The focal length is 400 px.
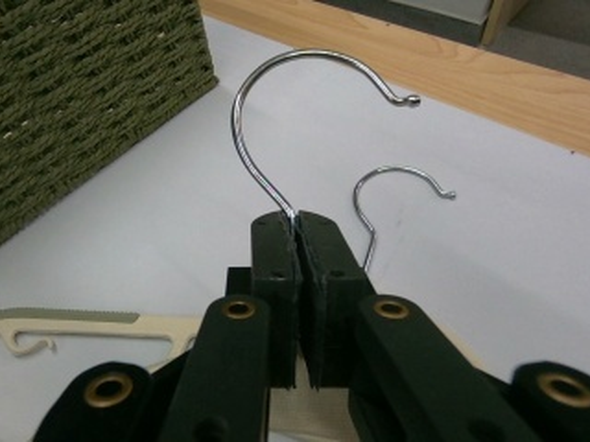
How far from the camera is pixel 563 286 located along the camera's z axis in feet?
0.625

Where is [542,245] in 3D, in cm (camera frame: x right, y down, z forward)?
(11.8, 1.2, 20.2)

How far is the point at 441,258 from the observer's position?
20.2 cm

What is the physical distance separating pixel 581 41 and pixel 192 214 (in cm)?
146.0

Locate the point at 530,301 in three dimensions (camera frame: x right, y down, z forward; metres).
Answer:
(0.104, 0.036, 0.188)

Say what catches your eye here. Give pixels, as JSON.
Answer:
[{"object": "chrome hook", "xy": [238, 113]}]

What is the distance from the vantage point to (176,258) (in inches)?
8.37

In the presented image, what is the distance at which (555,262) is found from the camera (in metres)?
0.197

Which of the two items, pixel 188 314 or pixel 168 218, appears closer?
pixel 188 314

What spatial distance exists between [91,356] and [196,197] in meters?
0.103

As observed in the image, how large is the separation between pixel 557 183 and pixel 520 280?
0.066 meters

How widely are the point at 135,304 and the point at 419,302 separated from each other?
0.139 meters

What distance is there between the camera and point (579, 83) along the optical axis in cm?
29.6

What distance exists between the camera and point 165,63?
25.3 centimetres

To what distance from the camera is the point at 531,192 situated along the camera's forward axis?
221mm

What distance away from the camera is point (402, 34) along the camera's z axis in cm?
34.8

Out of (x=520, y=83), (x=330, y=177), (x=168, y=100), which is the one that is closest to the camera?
(x=330, y=177)

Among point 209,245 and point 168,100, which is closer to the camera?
point 209,245
